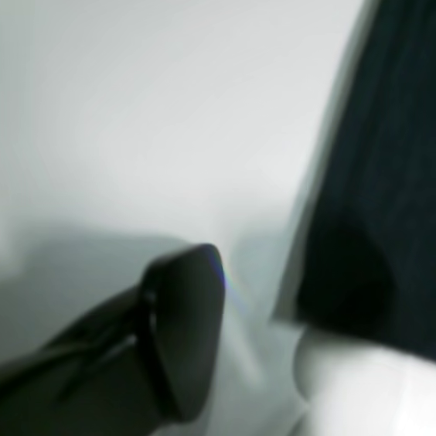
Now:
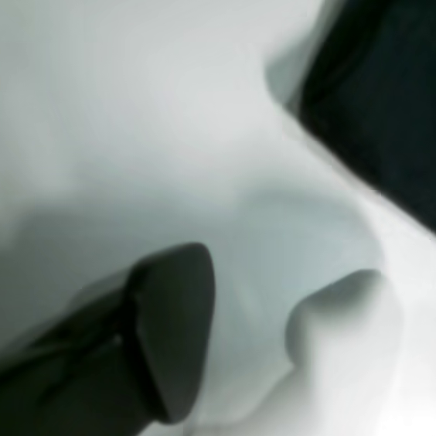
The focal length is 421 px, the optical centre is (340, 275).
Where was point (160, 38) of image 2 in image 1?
[77, 17]
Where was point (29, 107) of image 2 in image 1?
out of view
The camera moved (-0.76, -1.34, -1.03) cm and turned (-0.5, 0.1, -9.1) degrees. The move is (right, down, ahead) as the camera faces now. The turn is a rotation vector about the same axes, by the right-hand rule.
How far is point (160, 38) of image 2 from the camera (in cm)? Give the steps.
In image 1: (77, 17)
Lens distortion: small
Corrected for the turn = (77, 17) rotated by (0.5, -0.1, 9.1) degrees = (119, -27)
Parallax in y = -27 − 38 = -65 px
Pixels from centre = -27 − 275 = -302 px
Depth = (focal length × move down − pixels from centre × move ahead) ÷ parallax = (421 × (-1.34) − (-302) × (-1.03)) ÷ (-65) = (-564.14 − 311.06) ÷ (-65) = -875.2 ÷ (-65) = 13.5 cm
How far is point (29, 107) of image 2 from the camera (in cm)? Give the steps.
In image 1: out of view, so can't triangulate
Depth ≈ 11.9 cm
